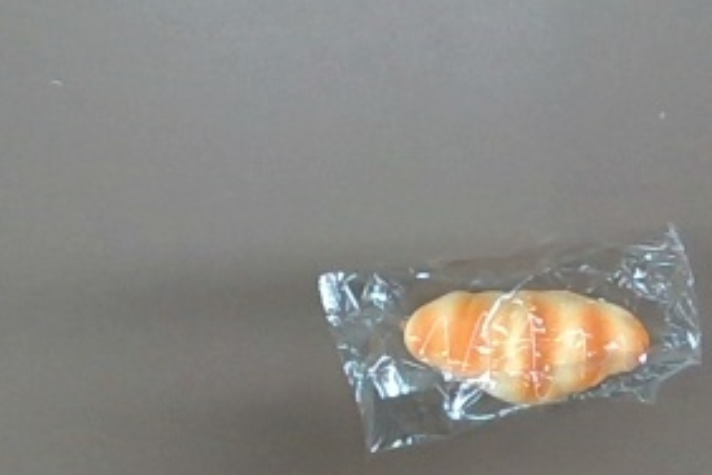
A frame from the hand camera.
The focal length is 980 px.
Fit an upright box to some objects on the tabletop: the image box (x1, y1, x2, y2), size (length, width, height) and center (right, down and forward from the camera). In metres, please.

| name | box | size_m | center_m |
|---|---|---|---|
| plastic wrapped bread roll | [318, 227, 702, 452] | [0.206, 0.102, 0.037] | [0.090, 0.060, 0.543] |

